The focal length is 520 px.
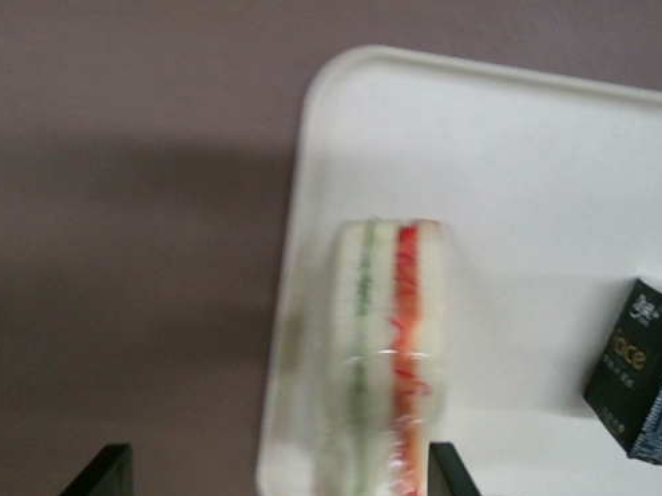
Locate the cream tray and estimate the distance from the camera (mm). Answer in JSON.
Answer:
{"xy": [534, 181], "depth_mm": 257}

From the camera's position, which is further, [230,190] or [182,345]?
[182,345]

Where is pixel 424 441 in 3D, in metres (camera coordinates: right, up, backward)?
(0.036, -0.074, -0.197)

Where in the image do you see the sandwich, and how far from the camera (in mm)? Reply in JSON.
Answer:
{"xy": [388, 356], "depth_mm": 198}

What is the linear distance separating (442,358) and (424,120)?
11.8 centimetres

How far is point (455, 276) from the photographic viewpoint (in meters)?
0.271

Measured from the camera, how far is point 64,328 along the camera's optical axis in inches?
11.72

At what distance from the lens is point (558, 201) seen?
0.258 meters

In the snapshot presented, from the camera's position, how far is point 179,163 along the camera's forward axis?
0.888 ft

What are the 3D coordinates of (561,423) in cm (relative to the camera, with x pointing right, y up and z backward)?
(12.9, -9.8, -28.7)

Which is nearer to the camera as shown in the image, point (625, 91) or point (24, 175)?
point (625, 91)

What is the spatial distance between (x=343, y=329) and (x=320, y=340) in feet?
0.256

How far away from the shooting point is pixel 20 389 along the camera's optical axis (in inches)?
12.17

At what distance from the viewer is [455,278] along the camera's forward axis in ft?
0.891

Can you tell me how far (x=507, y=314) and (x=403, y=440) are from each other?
4.32 inches

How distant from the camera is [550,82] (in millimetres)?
245

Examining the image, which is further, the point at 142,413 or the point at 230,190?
the point at 142,413

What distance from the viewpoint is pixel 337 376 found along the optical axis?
20.4 centimetres

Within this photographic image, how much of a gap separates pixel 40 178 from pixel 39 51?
0.210 feet
